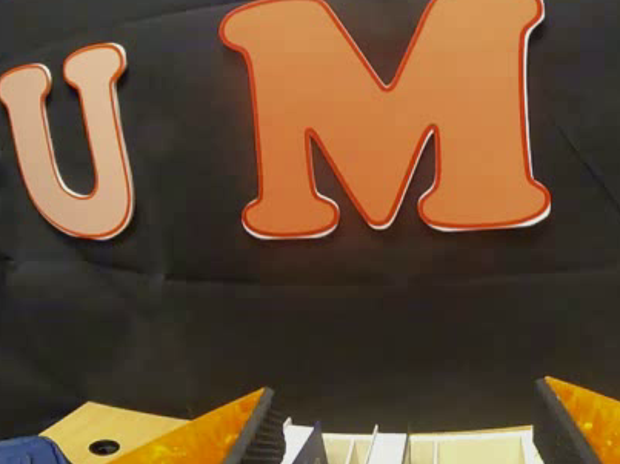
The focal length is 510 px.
Q: i need the depth for pixel column 288, row 254
A: 0.615 meters
Q: i need the depth for pixel column 565, row 206
A: 0.513 meters
Q: i need the depth for pixel column 257, row 263
A: 0.633 meters
Q: i need the depth for pixel column 451, row 394
A: 0.653 meters
